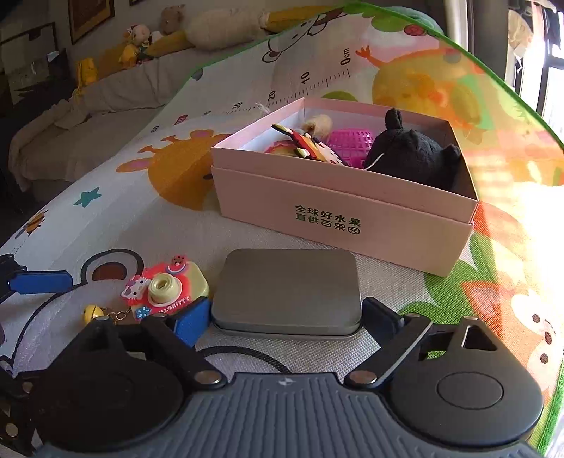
The pink cardboard box located at column 353, row 218 is how far from the camera?
A) 17.2 cm
B) 31.5 cm
C) 57.7 cm
Answer: A
please estimate depth for the black plush toy located at column 416, row 155
A) 17.8 cm
B) 8.6 cm
C) 37.0 cm
Answer: A
Which is the more distant of the spot at pixel column 94, row 80 and the spot at pixel column 156, row 272?
A) the spot at pixel column 94, row 80
B) the spot at pixel column 156, row 272
Answer: A
Tell me if the grey metal tin located at column 287, row 291 is beyond 30 cm from the camera.
A) No
B) Yes
Answer: A
